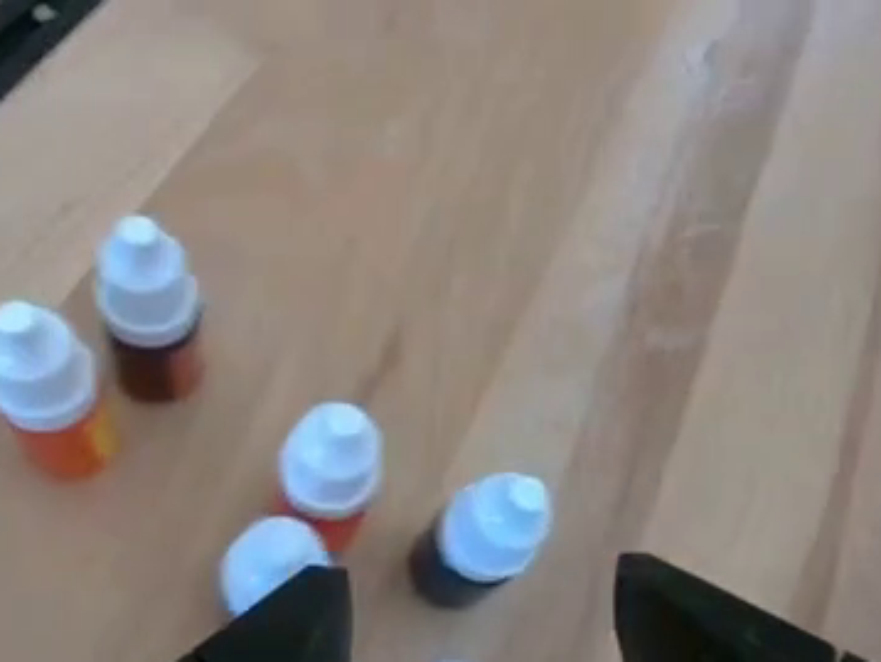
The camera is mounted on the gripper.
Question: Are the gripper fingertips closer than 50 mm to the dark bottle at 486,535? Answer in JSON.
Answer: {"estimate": true}

